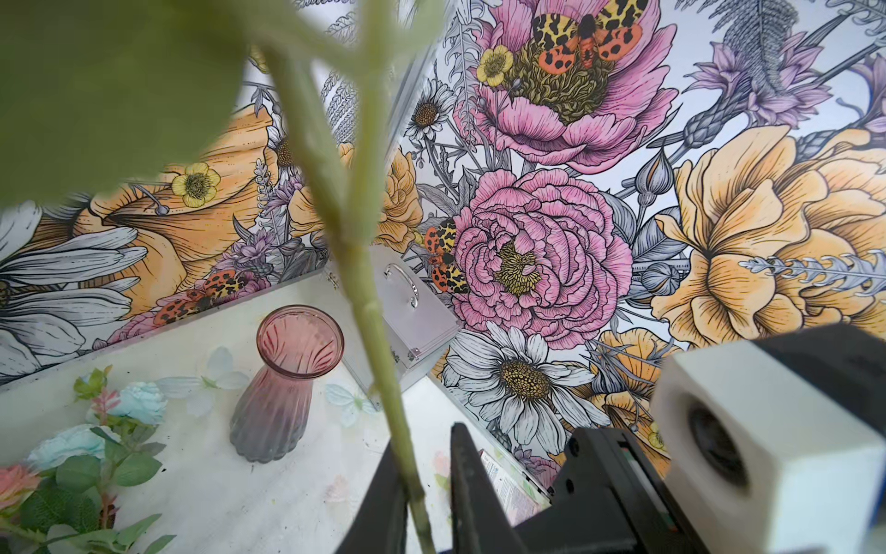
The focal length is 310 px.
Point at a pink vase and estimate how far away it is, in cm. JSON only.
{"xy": [300, 341], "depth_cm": 38.0}
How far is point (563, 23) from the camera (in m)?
0.479
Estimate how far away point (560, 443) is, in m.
0.667
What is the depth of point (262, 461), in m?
0.441
